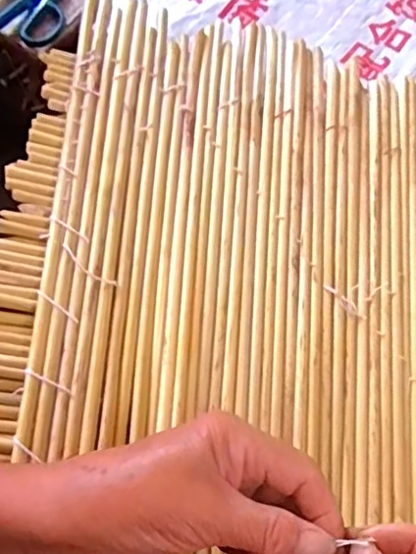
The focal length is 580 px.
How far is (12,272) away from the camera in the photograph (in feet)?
1.314

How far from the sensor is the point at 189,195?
0.451 meters

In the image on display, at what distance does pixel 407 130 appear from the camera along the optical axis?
0.526 m

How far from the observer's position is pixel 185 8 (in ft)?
2.192

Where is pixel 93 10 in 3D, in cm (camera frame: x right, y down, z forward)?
(-8.6, -19.7, 50.3)

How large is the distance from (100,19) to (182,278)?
0.736ft

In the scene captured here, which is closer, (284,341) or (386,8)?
(284,341)

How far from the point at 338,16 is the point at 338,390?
43.7 cm

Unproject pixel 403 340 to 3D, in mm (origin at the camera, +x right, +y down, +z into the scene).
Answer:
(151, 51, 439)

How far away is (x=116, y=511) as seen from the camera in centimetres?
21.3

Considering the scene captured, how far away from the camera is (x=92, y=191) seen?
434mm

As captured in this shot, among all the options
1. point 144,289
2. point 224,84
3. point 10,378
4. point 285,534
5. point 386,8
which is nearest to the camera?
point 285,534

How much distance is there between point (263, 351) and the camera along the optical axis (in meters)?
0.405

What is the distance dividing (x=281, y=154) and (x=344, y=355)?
0.173 meters

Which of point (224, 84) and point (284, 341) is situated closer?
point (284, 341)

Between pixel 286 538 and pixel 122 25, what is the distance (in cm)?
42.4

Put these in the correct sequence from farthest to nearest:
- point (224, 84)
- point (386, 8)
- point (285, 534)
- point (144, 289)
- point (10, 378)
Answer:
point (386, 8) > point (224, 84) > point (144, 289) > point (10, 378) > point (285, 534)

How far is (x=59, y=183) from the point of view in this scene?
43.3 centimetres

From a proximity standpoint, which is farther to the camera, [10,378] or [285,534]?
[10,378]

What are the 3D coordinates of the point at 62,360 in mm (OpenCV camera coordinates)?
(-91, 55, 368)

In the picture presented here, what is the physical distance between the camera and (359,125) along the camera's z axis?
516 mm

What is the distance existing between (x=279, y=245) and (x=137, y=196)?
4.29 inches

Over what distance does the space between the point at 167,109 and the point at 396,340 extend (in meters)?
0.251
